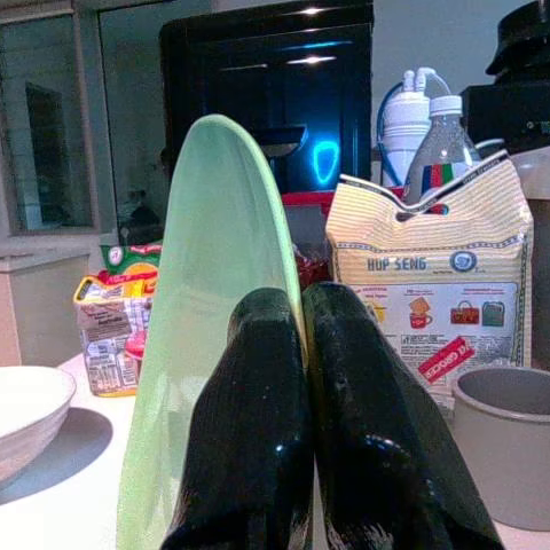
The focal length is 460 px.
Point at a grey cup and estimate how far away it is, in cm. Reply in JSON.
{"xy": [523, 442], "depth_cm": 28.0}
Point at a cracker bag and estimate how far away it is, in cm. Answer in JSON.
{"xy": [431, 287], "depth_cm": 35.3}
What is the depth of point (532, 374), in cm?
33.3
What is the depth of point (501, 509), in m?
0.295
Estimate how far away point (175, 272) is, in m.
0.229
